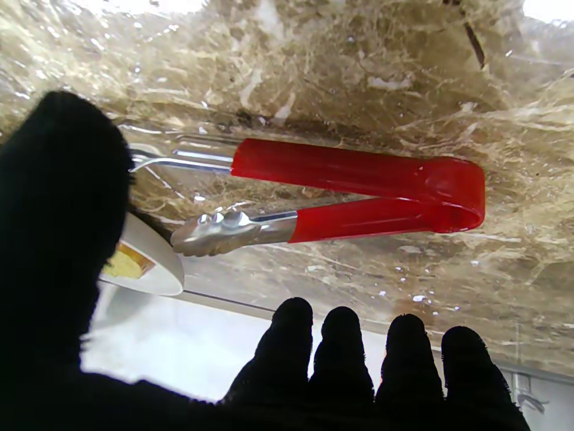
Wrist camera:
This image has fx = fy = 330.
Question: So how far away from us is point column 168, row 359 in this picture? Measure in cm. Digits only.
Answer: 62.2

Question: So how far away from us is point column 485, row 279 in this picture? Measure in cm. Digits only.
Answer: 22.9

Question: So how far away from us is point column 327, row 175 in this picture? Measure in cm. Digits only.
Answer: 15.0

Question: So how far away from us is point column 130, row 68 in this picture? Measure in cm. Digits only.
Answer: 16.6

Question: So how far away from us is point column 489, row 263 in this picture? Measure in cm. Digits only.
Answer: 20.8

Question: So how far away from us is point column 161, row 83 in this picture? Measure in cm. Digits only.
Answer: 16.8

